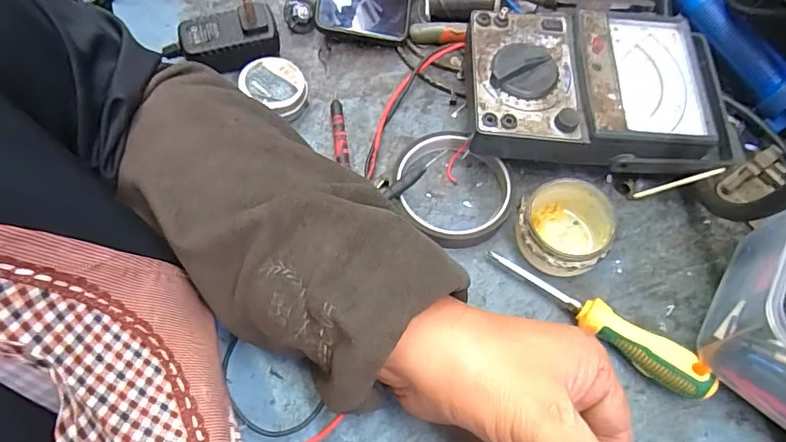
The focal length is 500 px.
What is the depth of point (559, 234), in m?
0.324
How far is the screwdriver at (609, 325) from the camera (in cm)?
32.5
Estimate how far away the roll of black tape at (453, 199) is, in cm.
36.2
